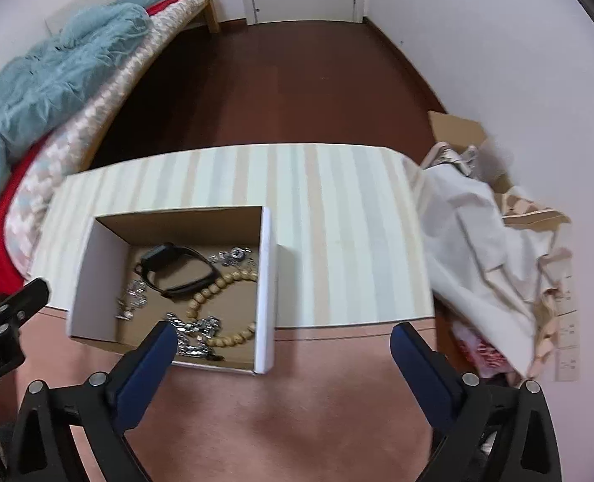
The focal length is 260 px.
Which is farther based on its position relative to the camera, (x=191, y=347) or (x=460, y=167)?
(x=460, y=167)

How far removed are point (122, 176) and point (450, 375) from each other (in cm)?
41.0

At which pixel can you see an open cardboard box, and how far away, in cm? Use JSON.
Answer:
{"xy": [266, 284], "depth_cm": 16.7}

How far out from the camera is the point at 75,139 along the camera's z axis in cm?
38.4

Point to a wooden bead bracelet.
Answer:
(218, 297)

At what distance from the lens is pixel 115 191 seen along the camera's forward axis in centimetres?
29.4

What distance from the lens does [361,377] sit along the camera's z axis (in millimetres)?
202

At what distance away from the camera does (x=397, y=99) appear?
104.6 cm

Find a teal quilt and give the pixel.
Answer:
[35, 87]

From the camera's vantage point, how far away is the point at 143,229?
0.218 metres

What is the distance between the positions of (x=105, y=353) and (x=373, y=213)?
33.7cm

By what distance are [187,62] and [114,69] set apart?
1.031 m

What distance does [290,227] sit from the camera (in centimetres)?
26.3

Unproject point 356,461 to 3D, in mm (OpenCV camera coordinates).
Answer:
(59, 201, 167)

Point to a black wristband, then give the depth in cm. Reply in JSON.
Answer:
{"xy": [177, 274], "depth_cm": 24.2}

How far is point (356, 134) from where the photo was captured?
3.048 feet

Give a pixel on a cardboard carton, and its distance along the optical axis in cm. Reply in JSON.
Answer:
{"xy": [458, 129], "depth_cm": 64.6}

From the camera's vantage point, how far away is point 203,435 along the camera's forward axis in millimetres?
178

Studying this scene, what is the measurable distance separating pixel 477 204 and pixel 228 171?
0.548 m

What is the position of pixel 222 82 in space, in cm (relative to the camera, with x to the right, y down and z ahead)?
(-37.0, -82.5, 110.9)

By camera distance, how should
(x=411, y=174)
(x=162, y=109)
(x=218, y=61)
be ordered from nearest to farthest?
1. (x=411, y=174)
2. (x=162, y=109)
3. (x=218, y=61)

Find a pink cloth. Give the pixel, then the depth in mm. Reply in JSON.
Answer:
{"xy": [285, 417], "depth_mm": 188}

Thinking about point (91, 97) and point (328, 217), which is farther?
point (91, 97)
